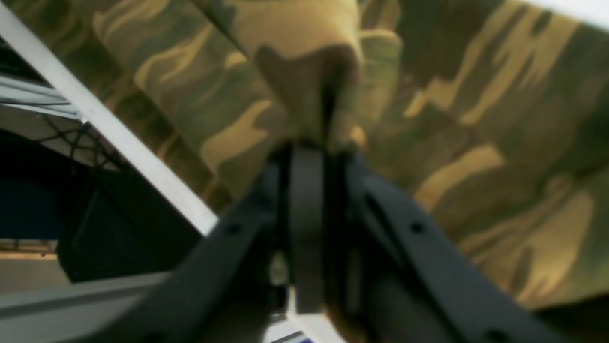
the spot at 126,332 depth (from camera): 59 mm
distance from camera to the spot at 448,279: 67 mm
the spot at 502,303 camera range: 61 mm
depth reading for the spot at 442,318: 60 mm
